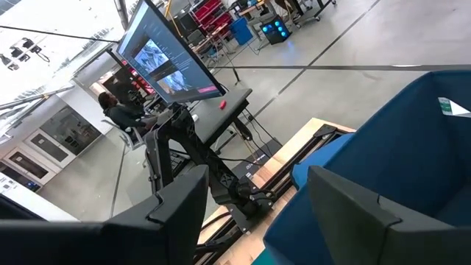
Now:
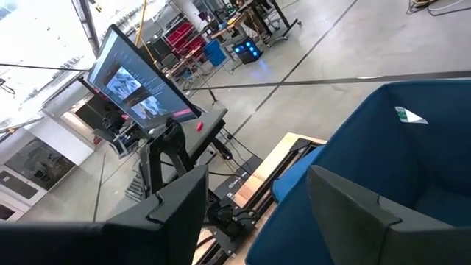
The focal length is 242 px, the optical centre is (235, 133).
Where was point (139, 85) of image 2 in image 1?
[166, 59]
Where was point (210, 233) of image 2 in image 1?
[226, 210]
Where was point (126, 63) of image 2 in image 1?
[155, 36]
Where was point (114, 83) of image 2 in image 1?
[142, 56]
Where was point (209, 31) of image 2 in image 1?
[237, 7]
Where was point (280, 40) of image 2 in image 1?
[311, 21]
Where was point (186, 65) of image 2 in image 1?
[212, 43]
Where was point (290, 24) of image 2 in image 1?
[324, 4]
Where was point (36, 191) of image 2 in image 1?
[66, 154]
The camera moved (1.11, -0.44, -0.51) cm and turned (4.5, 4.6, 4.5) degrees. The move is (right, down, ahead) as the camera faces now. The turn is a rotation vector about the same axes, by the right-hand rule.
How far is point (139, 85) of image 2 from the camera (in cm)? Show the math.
In image 1: (166, 59)
Lens distortion: small
Corrected for the turn = (166, 59) rotated by (-4.5, -4.6, -4.5) degrees = (141, 84)
Shift in x = 141 - 139 = 2 px, too small to triangulate
Depth ≈ 97.9 cm
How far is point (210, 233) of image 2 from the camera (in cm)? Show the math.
In image 1: (226, 210)
Lens distortion: small
Corrected for the turn = (226, 210) rotated by (-4.5, -4.6, -4.5) degrees = (213, 233)
Shift in x = 213 - 210 = 3 px, too small to triangulate
Depth ≈ 79.6 cm
